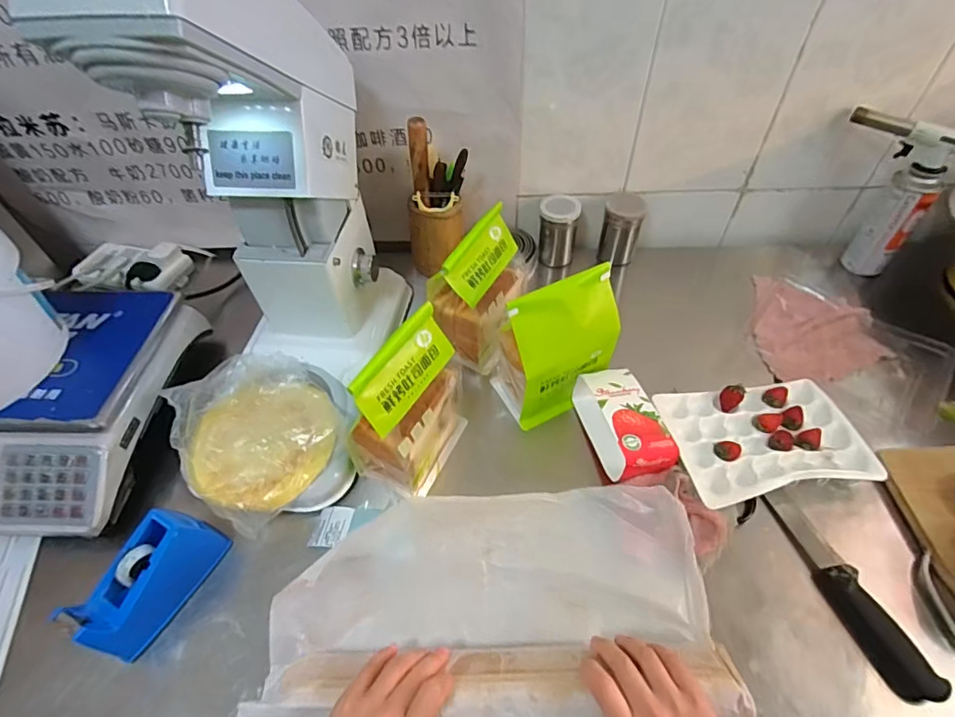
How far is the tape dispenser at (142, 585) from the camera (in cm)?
52.2
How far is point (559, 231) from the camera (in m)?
0.82
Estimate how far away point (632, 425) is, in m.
0.58
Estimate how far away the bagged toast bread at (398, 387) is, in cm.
57.9
